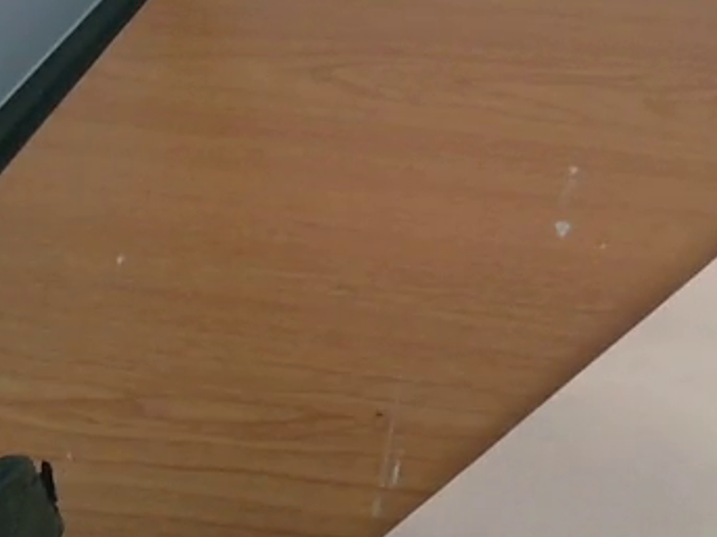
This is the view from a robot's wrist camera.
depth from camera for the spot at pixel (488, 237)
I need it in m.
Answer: 0.295 metres.
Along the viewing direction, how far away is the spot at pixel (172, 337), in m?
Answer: 0.272 metres.
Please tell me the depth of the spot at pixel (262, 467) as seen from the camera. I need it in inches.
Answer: 9.3 inches.
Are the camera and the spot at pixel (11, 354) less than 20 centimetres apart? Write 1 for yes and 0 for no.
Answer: 0
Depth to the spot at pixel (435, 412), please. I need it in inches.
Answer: 9.6 inches.
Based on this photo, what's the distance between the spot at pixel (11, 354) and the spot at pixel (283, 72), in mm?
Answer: 175 millimetres.
